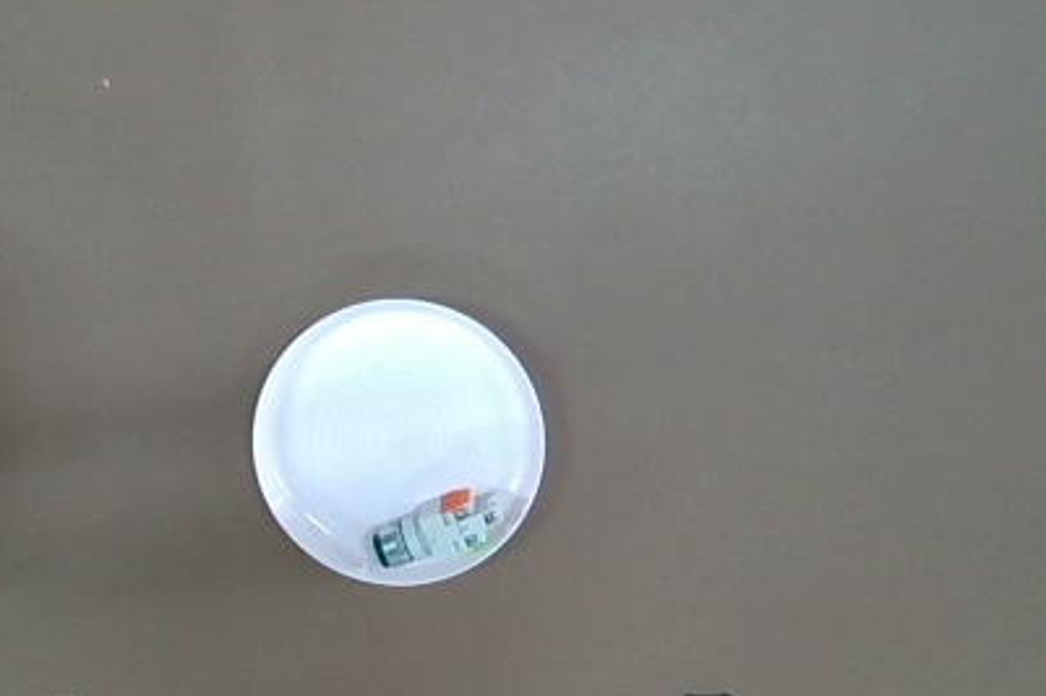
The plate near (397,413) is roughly 18.4 centimeters across.
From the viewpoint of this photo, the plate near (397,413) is 64.5 centimeters away.
